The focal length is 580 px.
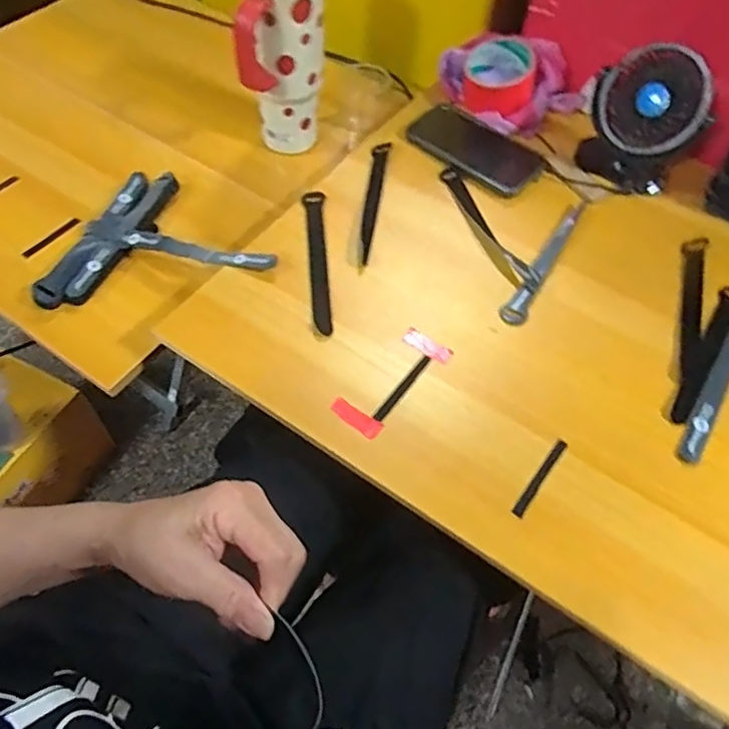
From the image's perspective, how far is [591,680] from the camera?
0.91 meters

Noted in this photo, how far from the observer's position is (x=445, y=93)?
791mm

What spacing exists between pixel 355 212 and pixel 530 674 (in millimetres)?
763

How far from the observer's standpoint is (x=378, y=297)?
1.904 ft

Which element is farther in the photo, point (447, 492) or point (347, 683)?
point (447, 492)

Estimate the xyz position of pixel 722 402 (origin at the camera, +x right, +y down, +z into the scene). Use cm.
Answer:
(33.0, 3.5, 53.6)

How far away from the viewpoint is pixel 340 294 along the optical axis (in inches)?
22.65

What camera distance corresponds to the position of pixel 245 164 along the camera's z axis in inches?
30.91

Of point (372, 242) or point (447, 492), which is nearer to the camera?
point (447, 492)

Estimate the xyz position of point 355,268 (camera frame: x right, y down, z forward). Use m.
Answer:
(-0.009, -0.099, 0.600)

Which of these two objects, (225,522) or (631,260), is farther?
(631,260)

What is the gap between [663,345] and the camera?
0.57m

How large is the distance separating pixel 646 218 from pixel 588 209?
2.57 inches

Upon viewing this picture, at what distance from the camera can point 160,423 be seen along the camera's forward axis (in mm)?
1083

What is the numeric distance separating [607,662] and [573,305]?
2.135ft

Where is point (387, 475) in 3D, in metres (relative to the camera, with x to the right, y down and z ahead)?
(0.019, 0.094, 0.487)

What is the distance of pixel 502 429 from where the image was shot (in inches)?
20.38

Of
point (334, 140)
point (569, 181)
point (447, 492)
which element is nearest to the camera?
point (447, 492)

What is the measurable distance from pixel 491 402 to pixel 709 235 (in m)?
0.34

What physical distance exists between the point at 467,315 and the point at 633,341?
0.16 meters

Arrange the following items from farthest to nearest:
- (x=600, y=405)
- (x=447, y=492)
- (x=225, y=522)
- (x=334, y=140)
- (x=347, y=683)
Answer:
(x=334, y=140) > (x=600, y=405) > (x=447, y=492) > (x=347, y=683) > (x=225, y=522)

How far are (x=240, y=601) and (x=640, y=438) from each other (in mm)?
380

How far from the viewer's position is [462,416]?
520mm
